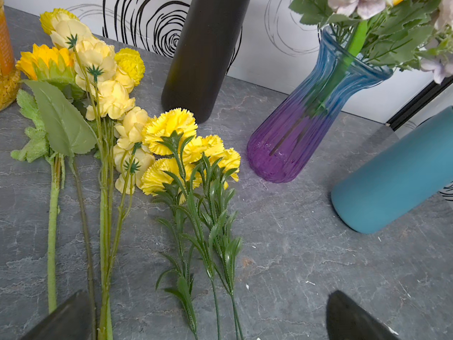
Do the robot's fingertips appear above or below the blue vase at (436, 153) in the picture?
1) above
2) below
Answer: 2
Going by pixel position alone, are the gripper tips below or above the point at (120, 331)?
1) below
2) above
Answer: 2
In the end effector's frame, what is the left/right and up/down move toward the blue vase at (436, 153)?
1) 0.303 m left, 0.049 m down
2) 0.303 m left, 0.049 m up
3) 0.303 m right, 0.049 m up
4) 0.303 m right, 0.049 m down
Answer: 4
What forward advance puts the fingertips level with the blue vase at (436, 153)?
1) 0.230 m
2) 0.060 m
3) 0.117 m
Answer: 1
